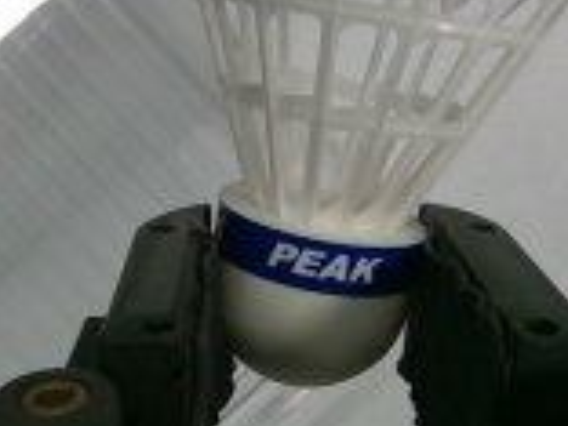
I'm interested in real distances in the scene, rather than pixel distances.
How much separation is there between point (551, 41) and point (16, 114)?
7.47 inches

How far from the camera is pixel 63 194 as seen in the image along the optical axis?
26.8 cm

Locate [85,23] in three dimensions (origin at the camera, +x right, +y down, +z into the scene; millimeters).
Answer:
(-68, -65, 270)

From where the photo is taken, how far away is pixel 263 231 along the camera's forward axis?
91 millimetres

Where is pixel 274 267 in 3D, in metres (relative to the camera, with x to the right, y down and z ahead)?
(-0.001, 0.006, 0.092)

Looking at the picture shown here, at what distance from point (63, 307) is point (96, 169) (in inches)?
1.93

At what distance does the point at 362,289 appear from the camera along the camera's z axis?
92 millimetres

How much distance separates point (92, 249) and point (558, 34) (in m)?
0.18

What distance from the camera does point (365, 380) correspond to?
0.28 meters

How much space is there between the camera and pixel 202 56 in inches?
10.80

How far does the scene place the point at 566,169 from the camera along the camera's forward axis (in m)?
0.29

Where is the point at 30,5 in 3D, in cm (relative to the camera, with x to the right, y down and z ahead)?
(-8.6, -7.1, 26.8)

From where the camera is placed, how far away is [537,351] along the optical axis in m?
0.07

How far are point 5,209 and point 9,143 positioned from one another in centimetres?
2.2

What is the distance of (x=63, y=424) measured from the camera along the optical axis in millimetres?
66

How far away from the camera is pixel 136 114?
0.27 m
